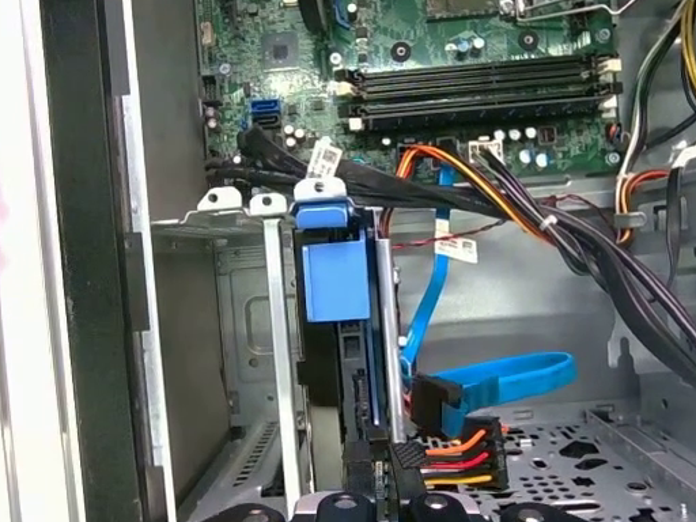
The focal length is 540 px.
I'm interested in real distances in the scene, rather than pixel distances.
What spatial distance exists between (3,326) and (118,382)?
241mm

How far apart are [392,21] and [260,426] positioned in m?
0.25

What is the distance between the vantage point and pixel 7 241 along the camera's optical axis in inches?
13.83

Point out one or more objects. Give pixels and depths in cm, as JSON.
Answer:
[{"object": "disk", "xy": [333, 279], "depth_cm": 18.1}]

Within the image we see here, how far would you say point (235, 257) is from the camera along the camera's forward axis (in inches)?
13.31

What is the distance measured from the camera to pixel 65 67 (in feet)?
0.55

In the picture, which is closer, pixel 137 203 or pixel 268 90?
pixel 137 203

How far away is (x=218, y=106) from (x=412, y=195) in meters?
0.14

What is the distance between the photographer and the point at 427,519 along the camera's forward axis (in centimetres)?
10.4

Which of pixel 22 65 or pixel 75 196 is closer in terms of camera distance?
pixel 75 196

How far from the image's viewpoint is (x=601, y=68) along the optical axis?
0.30m

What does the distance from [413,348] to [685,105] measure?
0.23 m

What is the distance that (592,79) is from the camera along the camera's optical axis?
30.6 centimetres

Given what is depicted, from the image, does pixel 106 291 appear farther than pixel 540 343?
No

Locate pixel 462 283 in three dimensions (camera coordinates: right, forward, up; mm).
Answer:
(72, 338, -14)

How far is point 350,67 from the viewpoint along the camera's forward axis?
1.051 ft

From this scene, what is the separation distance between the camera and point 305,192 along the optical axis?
0.18 metres

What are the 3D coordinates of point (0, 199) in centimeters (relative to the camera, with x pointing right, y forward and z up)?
(-22.9, 35.1, 4.1)
